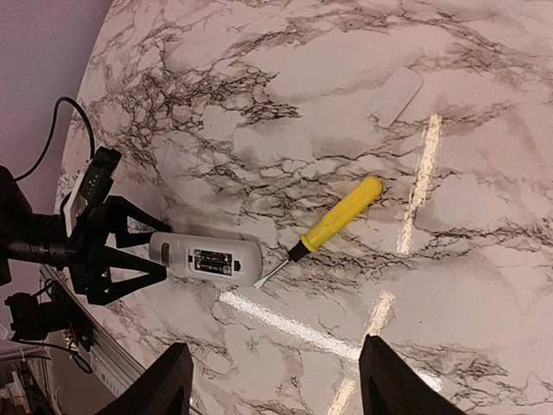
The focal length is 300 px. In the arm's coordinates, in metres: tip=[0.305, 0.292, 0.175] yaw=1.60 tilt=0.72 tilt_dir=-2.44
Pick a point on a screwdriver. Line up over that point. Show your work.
Screwdriver: pixel (367, 190)
Going straight down, the gripper lands at: (367, 278)
Error right in the image ≈ 0.004 m
Error up in the image ≈ 0.073 m
Image right, in the arm's axes = (cos(yaw), sin(yaw)) = (cos(1.60), sin(1.60)) = (-0.029, 1.000)
Image up, in the arm's axes = (-sin(yaw), cos(yaw)) = (-1.000, -0.029)
Move = error right · image right + error up · image up = 0.004 · (-0.029, 1.000) + 0.073 · (-1.000, -0.029) = (-0.073, 0.002) m
Target = tip + move = (0.305, 0.292) + (-0.073, 0.002) = (0.232, 0.294) m
Distance to move = √((-0.073)² + 0.002²) = 0.073 m
Lined up before the move (within 0.02 m)? 0.073 ≥ 0.02, so no
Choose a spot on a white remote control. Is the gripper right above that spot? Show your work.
White remote control: pixel (231, 261)
Going straight down, the gripper lands at: (367, 278)
Error right in the image ≈ -0.126 m
Error up in the image ≈ 0.013 m
Image right, in the arm's axes = (cos(yaw), sin(yaw)) = (cos(1.60), sin(1.60)) = (-0.029, 1.000)
Image up, in the arm's axes = (-sin(yaw), cos(yaw)) = (-1.000, -0.029)
Move = error right · image right + error up · image up = -0.126 · (-0.029, 1.000) + 0.013 · (-1.000, -0.029) = (-0.009, -0.126) m
Target = tip + move = (0.305, 0.292) + (-0.009, -0.126) = (0.296, 0.166) m
Distance to move = √((-0.009)² + (-0.126)²) = 0.126 m
Lined up (within 0.02 m)? 0.126 ≥ 0.02, so no
